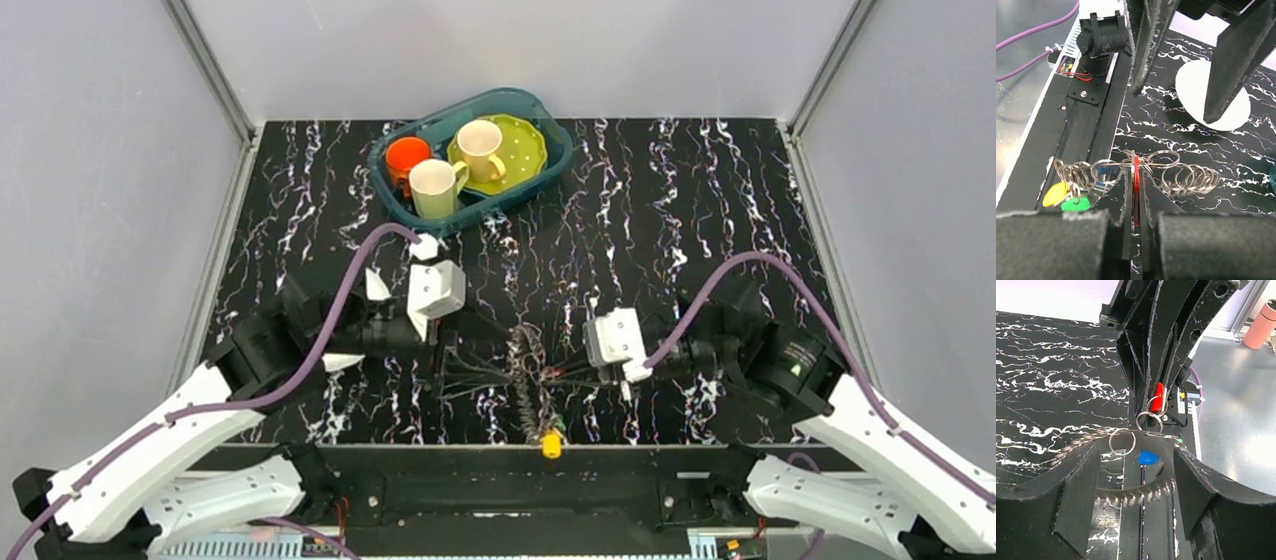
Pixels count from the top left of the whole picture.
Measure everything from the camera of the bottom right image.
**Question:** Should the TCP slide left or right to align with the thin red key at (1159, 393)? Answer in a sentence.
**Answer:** For alignment with the thin red key at (1159, 393), the direction of travel is right.

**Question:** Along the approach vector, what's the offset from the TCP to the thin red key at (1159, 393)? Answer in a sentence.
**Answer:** Looking down the gripper's axis, the fingertips are behind the thin red key at (1159, 393) by 1.8 inches.

